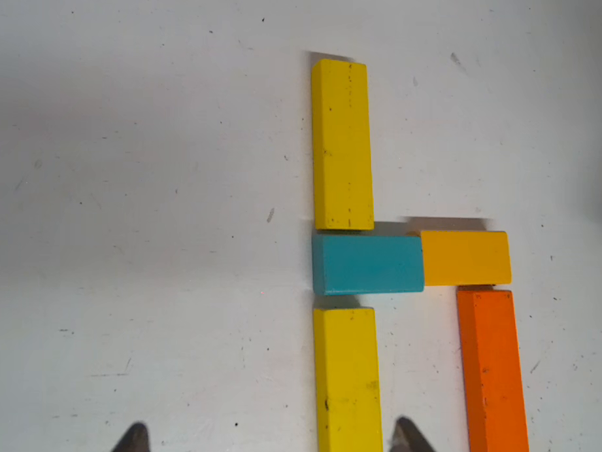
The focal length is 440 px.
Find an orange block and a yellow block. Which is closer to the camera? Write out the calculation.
Orange block: at (485, 308), depth ≈ 25.1 cm
Yellow block: at (345, 341), depth ≈ 22.3 cm
Comparison: 22.3 < 25.1
Closer to the camera: yellow block
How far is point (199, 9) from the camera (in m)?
0.25
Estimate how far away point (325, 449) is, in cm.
21.6
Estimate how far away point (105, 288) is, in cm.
20.9
